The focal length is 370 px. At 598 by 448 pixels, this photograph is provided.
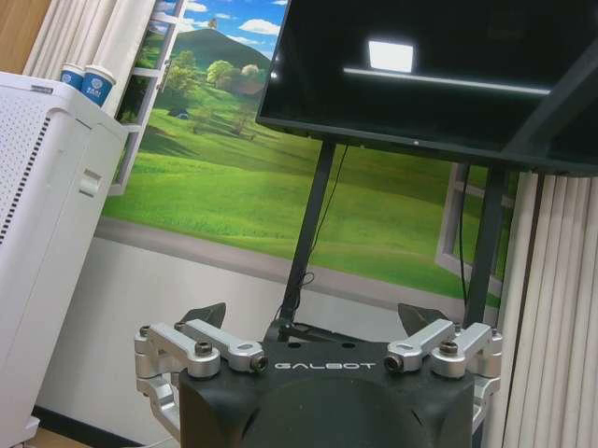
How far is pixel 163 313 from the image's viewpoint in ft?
4.279

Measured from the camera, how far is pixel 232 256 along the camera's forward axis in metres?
1.306

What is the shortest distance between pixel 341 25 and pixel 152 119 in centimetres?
81.4

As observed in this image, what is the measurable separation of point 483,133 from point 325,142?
46.0 cm

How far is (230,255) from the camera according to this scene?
1.307 m

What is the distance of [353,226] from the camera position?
1.260 metres

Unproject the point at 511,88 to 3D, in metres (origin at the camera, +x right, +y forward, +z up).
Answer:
(0.604, 1.004, 0.384)

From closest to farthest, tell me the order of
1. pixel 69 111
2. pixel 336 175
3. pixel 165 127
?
pixel 69 111 → pixel 336 175 → pixel 165 127

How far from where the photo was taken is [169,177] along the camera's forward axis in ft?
4.609

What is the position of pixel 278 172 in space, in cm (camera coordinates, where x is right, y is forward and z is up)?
(-5.4, 134.1, 19.9)

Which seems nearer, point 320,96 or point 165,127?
point 320,96

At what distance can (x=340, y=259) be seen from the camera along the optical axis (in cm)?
124.4

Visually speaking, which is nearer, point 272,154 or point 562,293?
point 562,293

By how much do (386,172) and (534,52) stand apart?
0.532 m

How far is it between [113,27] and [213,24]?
38.7 centimetres

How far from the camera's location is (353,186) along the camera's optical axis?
4.223ft

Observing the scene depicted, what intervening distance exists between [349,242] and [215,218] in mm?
494

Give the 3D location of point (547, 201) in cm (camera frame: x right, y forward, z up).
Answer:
(73.6, 105.2, 7.4)

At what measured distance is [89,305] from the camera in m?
1.353

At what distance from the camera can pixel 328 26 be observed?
114.5cm

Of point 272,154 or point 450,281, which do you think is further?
point 272,154

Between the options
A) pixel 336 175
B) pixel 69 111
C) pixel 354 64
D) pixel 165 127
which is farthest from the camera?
pixel 165 127

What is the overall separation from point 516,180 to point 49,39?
71.43 inches
